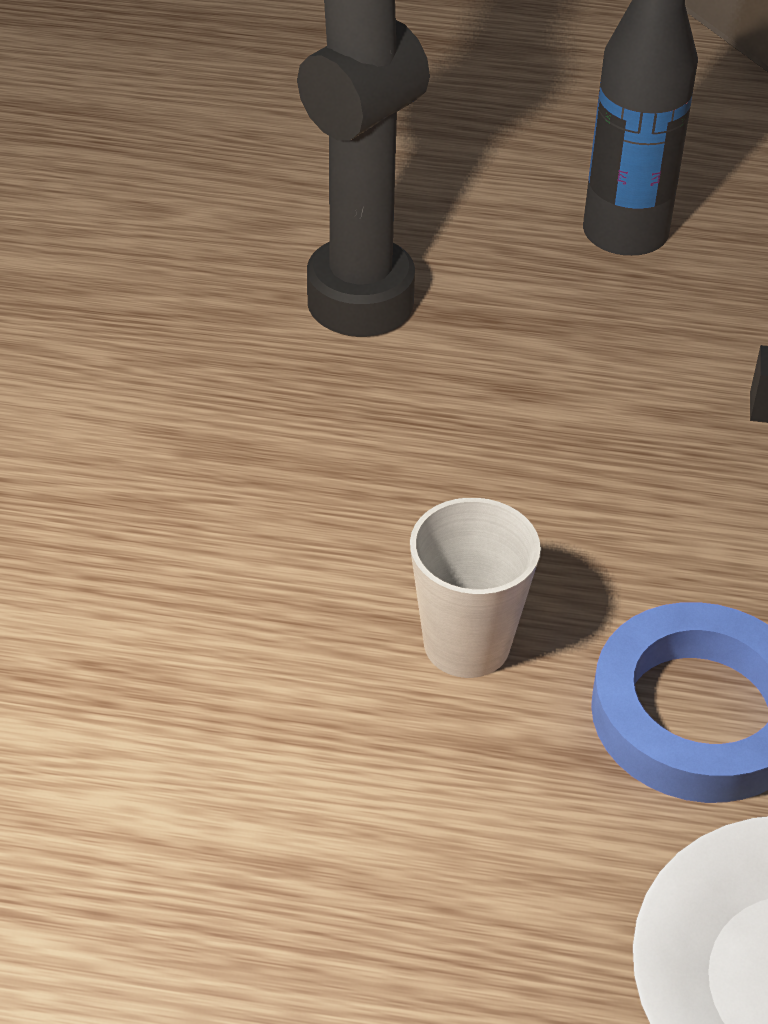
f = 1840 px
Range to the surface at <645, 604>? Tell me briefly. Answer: Looks like 1040 millimeters.
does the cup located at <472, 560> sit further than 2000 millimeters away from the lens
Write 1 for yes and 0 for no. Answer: 0
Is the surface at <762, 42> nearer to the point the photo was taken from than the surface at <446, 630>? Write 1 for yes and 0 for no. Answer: 0
